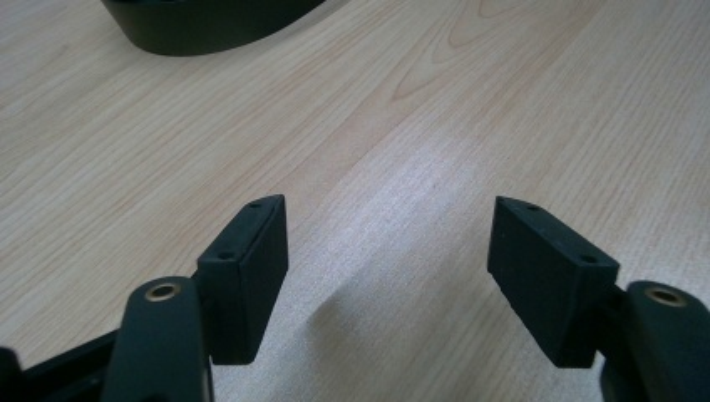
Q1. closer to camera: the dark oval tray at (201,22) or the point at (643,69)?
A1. the point at (643,69)

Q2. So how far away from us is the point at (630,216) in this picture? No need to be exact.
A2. 12 cm

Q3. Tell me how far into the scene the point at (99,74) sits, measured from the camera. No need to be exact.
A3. 22 cm

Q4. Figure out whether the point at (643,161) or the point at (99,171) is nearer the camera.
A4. the point at (643,161)

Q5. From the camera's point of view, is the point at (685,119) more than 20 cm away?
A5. no

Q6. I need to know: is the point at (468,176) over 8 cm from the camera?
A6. yes

